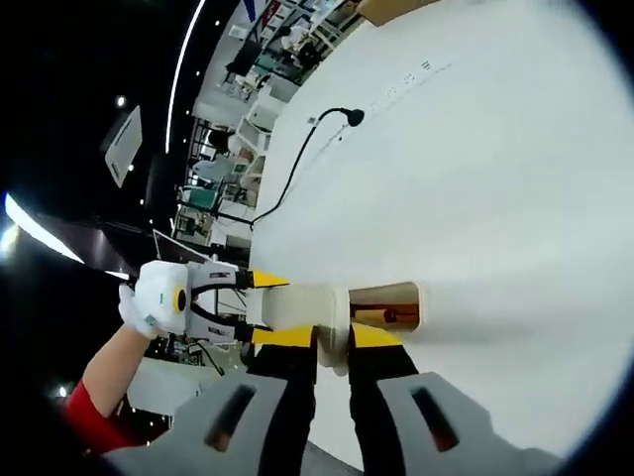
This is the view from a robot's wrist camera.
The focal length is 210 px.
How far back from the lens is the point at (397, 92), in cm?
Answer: Approximately 28.2 cm.
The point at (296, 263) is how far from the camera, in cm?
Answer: 41.1 cm, roughly.
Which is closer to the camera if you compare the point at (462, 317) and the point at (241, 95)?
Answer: Going with the point at (462, 317).
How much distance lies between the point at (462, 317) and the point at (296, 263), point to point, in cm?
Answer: Close to 32.0 cm.
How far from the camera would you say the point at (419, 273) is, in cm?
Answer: Close to 20.0 cm.
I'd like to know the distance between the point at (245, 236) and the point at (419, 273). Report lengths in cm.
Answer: Best guess: 200.5 cm.
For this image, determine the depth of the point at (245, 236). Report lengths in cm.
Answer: Roughly 198.2 cm.
